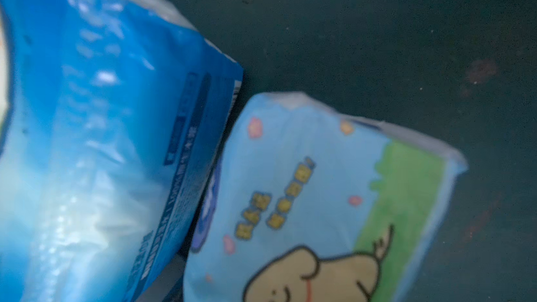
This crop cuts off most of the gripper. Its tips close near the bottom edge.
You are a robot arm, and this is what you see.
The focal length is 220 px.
The gap between the jaw tips and the blue-and-white pack seen at (x=99, y=90) is about 92mm.
